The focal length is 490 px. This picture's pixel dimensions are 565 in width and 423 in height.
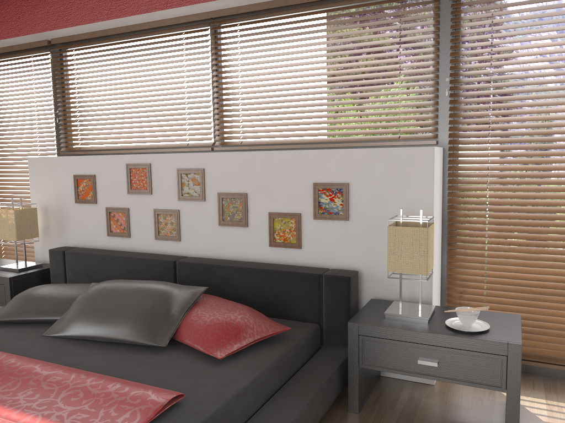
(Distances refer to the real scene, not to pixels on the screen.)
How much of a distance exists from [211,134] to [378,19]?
126 cm

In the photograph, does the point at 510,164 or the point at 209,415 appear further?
the point at 510,164

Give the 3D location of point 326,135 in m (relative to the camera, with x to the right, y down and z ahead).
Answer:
(0.26, -0.45, 2.88)

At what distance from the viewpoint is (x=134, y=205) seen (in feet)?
10.6

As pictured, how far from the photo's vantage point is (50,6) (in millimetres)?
3493

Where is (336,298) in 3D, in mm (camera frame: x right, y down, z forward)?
(274, 441, 2469)

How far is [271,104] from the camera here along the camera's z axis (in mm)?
3093

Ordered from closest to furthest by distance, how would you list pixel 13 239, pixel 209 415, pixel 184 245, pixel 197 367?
pixel 209 415, pixel 197 367, pixel 184 245, pixel 13 239

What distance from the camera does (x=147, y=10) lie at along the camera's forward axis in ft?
10.3

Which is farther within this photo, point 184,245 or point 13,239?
point 13,239

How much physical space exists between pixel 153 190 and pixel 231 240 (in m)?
0.64

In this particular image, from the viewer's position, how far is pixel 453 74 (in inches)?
101

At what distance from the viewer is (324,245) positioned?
8.77 ft

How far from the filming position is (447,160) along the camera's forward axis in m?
2.65

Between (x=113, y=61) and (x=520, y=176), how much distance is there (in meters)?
2.85

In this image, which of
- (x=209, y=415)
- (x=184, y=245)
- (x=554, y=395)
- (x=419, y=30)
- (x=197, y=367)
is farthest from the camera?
(x=184, y=245)

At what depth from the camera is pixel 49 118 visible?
387cm

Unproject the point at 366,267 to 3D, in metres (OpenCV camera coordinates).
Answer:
(0.44, 0.30, 2.58)

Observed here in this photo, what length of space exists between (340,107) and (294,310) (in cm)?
120

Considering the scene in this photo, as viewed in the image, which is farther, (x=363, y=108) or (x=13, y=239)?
(x=13, y=239)

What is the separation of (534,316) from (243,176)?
173cm

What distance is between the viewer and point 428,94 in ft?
8.80

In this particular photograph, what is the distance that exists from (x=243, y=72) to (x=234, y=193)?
33.1 inches
